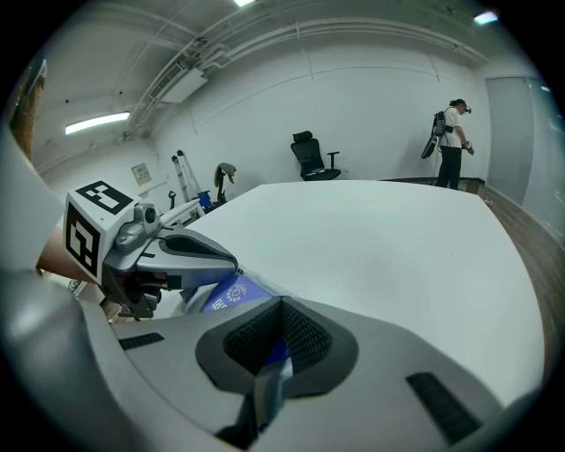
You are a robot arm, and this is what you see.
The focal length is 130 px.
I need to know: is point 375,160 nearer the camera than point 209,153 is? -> yep
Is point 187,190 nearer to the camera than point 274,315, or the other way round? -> point 274,315
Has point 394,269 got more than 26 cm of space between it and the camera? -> nope
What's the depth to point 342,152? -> 193 cm
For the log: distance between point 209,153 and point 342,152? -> 255 cm
